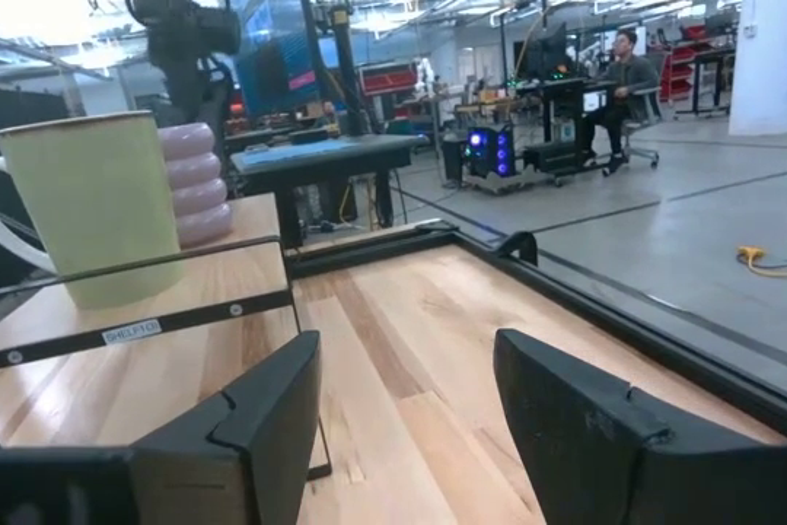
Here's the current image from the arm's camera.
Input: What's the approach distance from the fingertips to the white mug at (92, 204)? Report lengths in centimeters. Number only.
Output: 19.3
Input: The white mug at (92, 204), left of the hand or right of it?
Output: left
